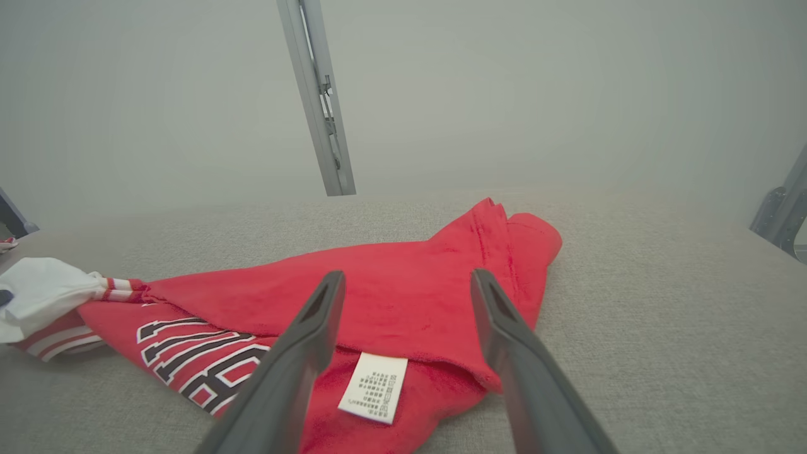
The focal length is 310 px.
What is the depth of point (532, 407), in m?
0.063
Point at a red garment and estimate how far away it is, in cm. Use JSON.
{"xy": [407, 313], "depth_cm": 18.4}
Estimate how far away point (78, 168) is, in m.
0.770
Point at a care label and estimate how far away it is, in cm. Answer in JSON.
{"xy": [371, 396], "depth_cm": 14.4}
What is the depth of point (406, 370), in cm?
15.3
